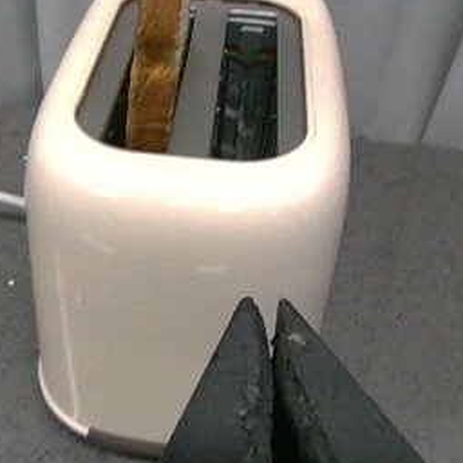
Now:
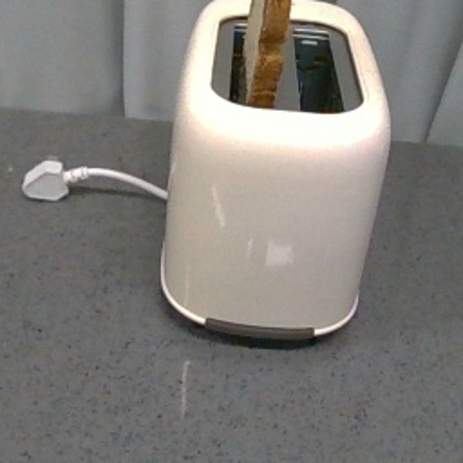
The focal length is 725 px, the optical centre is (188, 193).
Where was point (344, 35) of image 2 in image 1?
[298, 20]
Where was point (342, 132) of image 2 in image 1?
[270, 187]
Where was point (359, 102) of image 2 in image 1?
[301, 136]
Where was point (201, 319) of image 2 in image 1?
[83, 429]
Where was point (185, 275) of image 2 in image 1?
[62, 371]
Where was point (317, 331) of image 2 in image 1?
hidden
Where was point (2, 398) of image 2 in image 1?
out of view
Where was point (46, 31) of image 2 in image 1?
out of view
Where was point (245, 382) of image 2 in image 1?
out of view
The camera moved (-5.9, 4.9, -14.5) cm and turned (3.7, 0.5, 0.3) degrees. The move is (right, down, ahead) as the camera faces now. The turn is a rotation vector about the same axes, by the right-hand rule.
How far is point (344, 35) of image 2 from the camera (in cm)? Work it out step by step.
Match in image 1: (298, 20)
Lens distortion: small
Without the rotation = (298, 20) rotated by (-3.7, -0.5, -0.3) degrees = (289, 68)
Disparity in x = 289 - 344 = -55 px
Pixels from centre = 289 - 188 = 101 px
Depth = (focal length * move right - pixels from centre * move ahead) / disparity = (725 * (-5.9) - 101 * (-14.5)) / (-55) = (-4277.5 - (-1464.5)) / (-55) = -2813 / (-55) = 51.1 cm
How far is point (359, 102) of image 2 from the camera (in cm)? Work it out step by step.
Match in image 1: (301, 136)
Lens distortion: small
Without the rotation = (301, 136) rotated by (-3.7, -0.5, -0.3) degrees = (294, 182)
Disparity in y = 182 - 102 = 80 px
Pixels from centre = 182 - 193 = -11 px
Depth = (focal length * move down - pixels from centre * move ahead) / disparity = (725 * 4.9 - (-11) * (-14.5)) / 80 = (3552.5 - 159.5) / 80 = 3393 / 80 = 42.4 cm
